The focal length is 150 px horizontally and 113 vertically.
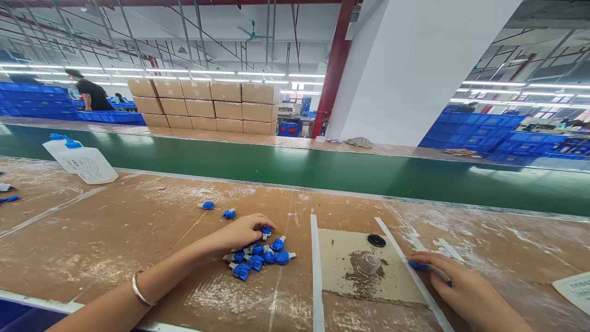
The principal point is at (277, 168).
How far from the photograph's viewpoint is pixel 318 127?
6.440 ft

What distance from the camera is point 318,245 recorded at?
1.052 feet

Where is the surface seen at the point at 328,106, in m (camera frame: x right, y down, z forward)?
(0.633, -1.027, 1.841)

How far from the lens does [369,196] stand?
1.682 feet

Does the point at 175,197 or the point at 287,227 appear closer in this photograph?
the point at 287,227

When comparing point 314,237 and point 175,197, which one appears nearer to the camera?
point 314,237

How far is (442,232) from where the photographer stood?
379 millimetres

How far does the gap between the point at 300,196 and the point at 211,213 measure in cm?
27.4

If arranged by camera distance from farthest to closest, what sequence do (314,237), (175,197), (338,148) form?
(338,148) > (175,197) > (314,237)

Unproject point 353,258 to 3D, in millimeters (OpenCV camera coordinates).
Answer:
(151, 238, 294)

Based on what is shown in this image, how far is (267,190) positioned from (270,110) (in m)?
1.266

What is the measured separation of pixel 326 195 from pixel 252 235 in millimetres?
315

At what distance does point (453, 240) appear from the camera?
0.358 m

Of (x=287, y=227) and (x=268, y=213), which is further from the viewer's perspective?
(x=268, y=213)

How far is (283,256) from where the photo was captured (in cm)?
27.9

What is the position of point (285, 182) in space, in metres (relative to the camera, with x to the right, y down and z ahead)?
(0.063, 0.165, 1.380)

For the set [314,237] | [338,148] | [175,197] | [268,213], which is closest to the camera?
[314,237]

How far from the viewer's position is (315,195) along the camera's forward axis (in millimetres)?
493

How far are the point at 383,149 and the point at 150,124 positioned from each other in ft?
8.918

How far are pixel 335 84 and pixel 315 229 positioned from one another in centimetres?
204.8

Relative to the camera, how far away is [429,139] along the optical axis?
1518mm

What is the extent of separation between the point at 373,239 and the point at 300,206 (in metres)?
0.194

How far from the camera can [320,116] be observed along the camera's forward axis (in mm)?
1892
